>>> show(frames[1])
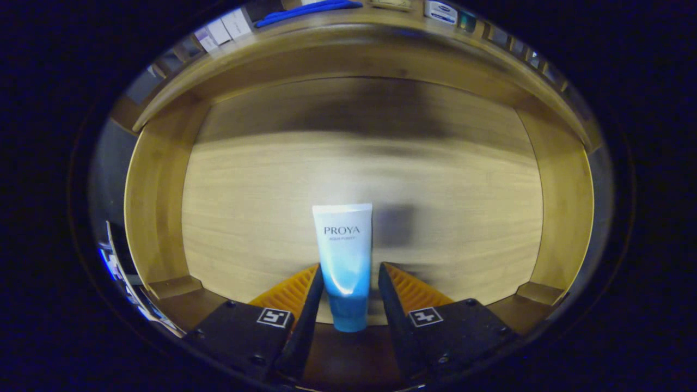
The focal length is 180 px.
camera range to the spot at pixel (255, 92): 0.154 metres
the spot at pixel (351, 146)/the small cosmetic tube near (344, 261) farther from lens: the spot at pixel (351, 146)
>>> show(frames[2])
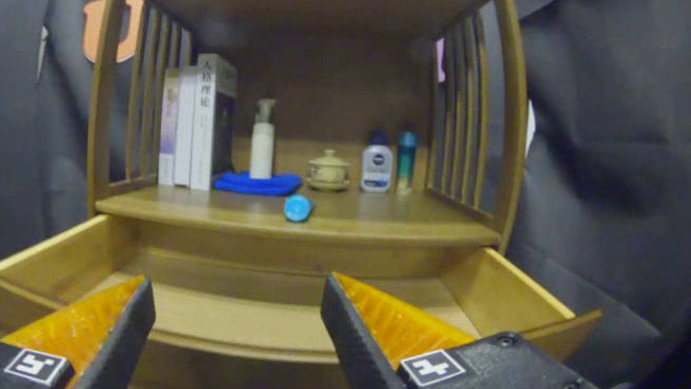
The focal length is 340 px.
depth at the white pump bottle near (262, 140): 0.649 metres
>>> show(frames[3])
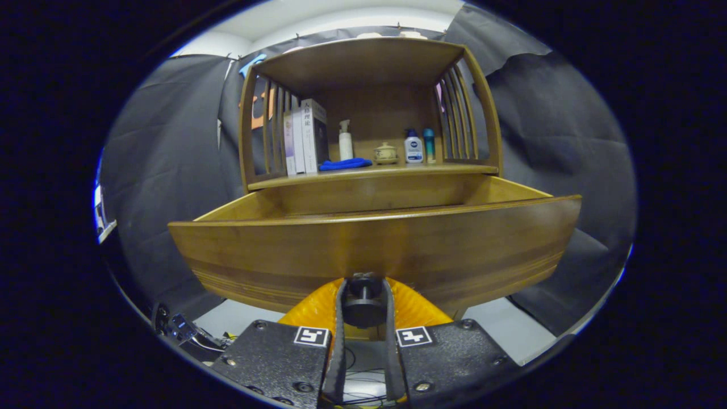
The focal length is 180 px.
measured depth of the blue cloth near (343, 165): 0.506 metres
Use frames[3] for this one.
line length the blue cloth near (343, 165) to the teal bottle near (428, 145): 0.314 metres
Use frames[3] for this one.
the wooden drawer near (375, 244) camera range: 0.127 metres
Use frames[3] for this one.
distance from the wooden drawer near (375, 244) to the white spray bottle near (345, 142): 0.545 metres
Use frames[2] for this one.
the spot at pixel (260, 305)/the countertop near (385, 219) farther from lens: the countertop near (385, 219)
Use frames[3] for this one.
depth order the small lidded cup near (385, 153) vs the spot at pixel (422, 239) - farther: the small lidded cup near (385, 153)
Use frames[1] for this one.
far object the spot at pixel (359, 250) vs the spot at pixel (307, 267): the spot at pixel (307, 267)
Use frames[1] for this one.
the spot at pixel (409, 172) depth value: 0.141 metres
